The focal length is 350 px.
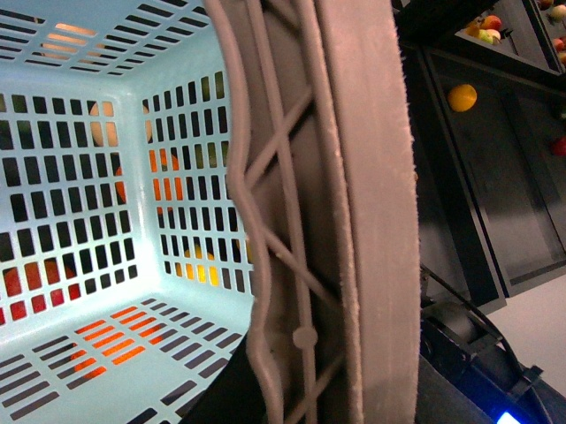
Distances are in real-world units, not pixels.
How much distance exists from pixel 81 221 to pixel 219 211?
119 mm

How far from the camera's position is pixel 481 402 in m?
0.272

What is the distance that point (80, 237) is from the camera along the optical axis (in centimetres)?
30.3

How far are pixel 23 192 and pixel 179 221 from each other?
120 mm

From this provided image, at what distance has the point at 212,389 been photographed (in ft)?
0.211

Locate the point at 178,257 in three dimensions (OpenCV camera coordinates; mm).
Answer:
(-98, 39, 333)

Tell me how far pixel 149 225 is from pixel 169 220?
2.4 cm

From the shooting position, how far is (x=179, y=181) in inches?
12.26

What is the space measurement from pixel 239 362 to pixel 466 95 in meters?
1.197

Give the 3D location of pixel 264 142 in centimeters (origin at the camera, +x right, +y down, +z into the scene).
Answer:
(-0.4, -1.5, 7.4)

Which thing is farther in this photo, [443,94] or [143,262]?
[443,94]

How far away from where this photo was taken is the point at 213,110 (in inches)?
10.67

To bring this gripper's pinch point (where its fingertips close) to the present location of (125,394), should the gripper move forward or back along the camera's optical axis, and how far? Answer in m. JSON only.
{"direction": "forward", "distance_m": 0.130}

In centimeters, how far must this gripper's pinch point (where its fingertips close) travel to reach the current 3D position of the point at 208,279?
23.0

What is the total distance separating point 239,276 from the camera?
1.001 feet

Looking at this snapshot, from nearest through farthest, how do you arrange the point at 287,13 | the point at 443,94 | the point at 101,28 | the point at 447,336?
the point at 287,13, the point at 101,28, the point at 447,336, the point at 443,94

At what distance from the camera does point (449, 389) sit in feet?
0.226

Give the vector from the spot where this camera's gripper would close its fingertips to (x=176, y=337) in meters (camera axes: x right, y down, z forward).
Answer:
(-0.093, 0.075, 0.177)

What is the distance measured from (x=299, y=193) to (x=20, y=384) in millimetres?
271

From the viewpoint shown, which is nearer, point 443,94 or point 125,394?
point 125,394

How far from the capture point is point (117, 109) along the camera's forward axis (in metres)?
0.319

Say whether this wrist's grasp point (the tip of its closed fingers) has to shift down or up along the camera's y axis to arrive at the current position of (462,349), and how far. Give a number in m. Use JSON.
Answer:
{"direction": "down", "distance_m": 0.085}

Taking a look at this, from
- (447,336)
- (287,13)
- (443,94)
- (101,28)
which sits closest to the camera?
(287,13)

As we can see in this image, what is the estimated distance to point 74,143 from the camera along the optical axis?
0.292m

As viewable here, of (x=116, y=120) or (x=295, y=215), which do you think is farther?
(x=116, y=120)

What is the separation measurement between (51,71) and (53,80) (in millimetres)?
10

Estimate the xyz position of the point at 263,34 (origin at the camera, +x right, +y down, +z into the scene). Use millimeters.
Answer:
(-4, -36, 70)
